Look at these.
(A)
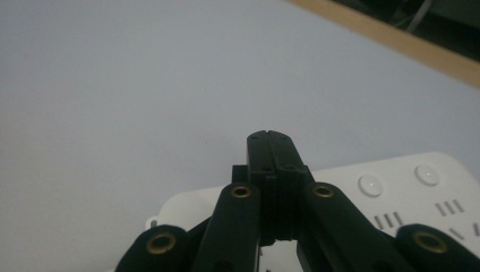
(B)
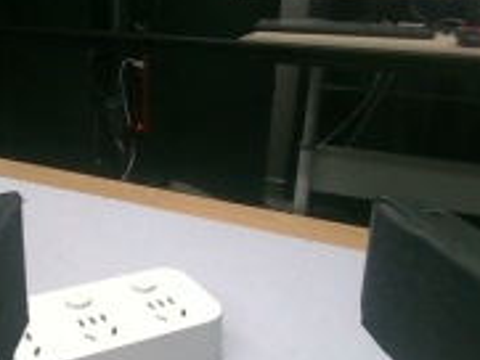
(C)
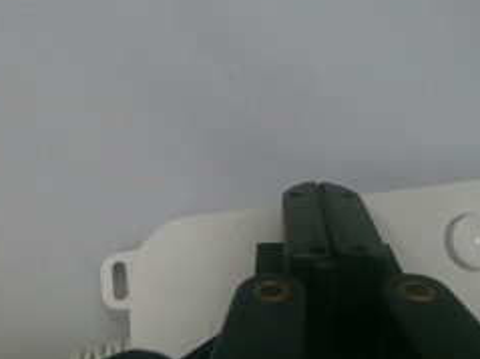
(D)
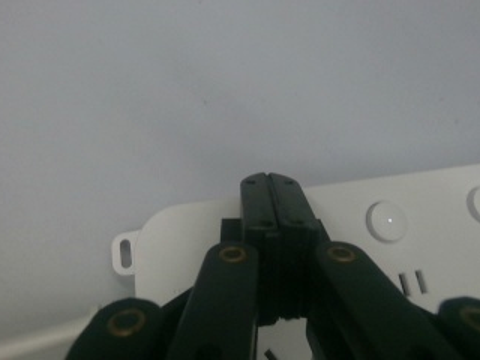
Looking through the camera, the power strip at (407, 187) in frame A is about 159 millimetres away.
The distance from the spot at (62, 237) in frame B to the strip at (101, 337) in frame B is 201 millimetres.
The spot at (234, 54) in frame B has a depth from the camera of 1244 millimetres.
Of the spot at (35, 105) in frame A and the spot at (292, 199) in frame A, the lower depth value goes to the spot at (292, 199) in frame A.
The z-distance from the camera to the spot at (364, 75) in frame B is 2100 millimetres.
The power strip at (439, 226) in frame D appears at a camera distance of 125 millimetres.
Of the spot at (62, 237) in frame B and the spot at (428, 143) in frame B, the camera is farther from the spot at (428, 143) in frame B.
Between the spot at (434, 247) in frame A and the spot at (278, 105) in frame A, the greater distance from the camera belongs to the spot at (278, 105) in frame A.
